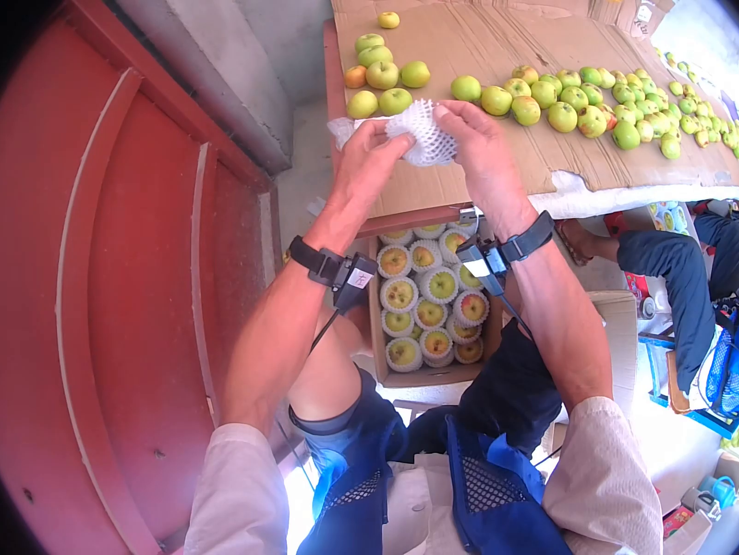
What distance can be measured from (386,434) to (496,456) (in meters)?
0.191

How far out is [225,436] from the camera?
0.227m

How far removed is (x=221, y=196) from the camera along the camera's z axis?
0.659 m

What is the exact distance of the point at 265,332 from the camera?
0.284m

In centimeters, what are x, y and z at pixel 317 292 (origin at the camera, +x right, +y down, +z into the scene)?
(-5.7, 1.6, 30.4)

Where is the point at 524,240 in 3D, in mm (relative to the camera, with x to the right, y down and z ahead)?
(160, -40, 260)

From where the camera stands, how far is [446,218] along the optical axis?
1.472ft

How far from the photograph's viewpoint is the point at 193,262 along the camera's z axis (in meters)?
0.509

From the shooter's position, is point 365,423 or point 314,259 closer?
point 314,259

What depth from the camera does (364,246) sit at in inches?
23.90

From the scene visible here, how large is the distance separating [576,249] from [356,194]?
79.6 cm

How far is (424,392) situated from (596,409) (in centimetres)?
61.8

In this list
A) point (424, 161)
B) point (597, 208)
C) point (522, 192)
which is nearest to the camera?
point (522, 192)

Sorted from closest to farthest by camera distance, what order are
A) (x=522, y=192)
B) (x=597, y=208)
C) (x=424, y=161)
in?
(x=522, y=192) < (x=424, y=161) < (x=597, y=208)

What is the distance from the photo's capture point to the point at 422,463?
36.8 centimetres

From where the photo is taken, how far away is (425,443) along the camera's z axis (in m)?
0.461

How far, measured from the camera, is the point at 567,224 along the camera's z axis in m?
0.738

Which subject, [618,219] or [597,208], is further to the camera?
[618,219]

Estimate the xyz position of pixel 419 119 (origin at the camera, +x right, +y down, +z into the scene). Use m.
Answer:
(0.054, -0.180, 0.283)

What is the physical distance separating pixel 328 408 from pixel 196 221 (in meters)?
0.466

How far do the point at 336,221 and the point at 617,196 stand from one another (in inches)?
21.30

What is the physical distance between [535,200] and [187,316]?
2.195 feet

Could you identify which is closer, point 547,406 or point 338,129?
point 547,406
